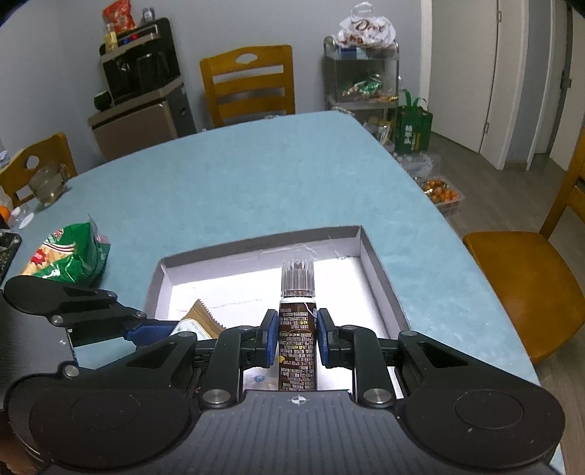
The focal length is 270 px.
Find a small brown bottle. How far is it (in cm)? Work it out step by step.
Position in the image: (297, 329)
Endpoints: (279, 326), (314, 325)
Span in pixels = √((314 − 279)² + (326 − 325)²) = 35 px
Real span ≈ 1.6 cm
Distance from the camera = focal length × real span / span in pixels = 270 × 1.6 / 35 = 12.3 cm
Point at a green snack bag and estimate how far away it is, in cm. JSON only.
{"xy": [69, 255], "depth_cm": 21.5}
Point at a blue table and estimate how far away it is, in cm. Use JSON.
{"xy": [255, 175], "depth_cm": 37.8}
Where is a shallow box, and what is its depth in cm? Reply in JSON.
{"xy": [380, 277], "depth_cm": 20.3}
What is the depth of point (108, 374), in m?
0.05
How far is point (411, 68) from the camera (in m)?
1.18
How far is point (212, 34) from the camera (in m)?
0.96
